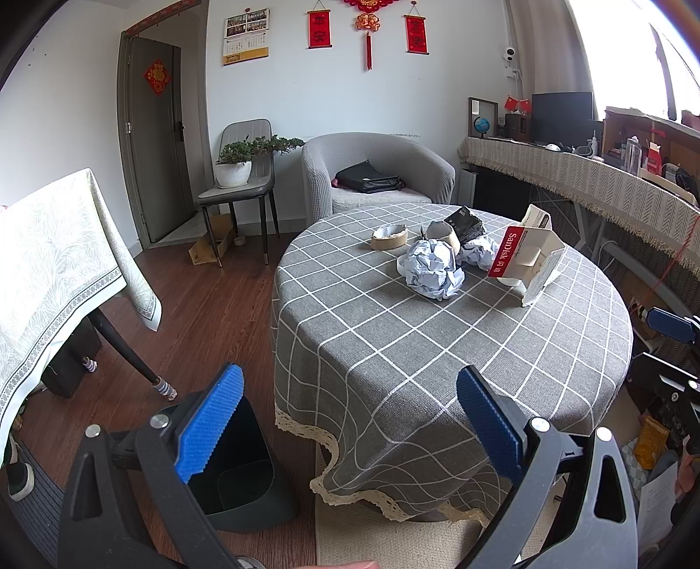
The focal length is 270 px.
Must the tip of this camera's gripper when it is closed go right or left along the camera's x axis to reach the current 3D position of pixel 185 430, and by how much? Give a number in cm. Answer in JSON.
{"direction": "left", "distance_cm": 4.8}

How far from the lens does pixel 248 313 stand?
3.541 feet

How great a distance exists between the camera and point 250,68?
1.205m

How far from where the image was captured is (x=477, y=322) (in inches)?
8.33

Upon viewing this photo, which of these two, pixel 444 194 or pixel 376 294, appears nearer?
pixel 376 294

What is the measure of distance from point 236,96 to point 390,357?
1883 millimetres

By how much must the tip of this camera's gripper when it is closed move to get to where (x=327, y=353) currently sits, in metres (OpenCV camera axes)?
(-0.015, 0.012, 0.063)

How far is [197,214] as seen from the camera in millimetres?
2525

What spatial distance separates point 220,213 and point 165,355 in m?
1.233

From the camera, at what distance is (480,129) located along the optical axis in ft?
4.581

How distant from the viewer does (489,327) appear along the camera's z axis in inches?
8.14

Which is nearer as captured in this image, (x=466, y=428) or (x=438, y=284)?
(x=466, y=428)

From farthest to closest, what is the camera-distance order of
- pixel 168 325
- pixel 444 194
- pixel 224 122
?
1. pixel 224 122
2. pixel 444 194
3. pixel 168 325

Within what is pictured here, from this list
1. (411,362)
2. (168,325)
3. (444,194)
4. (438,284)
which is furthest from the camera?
(444,194)

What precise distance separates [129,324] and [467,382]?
1.460 meters

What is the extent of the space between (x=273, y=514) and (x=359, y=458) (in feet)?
1.077

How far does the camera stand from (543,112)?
42.83 inches

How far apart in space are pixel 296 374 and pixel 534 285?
23.1 cm

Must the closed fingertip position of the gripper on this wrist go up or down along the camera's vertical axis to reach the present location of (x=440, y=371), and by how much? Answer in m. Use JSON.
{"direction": "down", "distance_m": 0.021}

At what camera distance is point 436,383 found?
163 millimetres

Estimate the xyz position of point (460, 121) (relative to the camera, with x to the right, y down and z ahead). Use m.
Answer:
(0.765, -1.145, 1.442)

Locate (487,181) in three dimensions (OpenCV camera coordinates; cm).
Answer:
(86.7, -67.5, 141.2)

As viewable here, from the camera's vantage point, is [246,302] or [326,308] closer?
[326,308]

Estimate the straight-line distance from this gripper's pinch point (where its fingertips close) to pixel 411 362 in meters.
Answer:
0.069

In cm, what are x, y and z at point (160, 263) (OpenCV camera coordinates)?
(-132.9, -18.8, 157.1)

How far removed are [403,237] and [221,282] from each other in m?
1.216

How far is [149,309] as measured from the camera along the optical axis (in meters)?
0.525
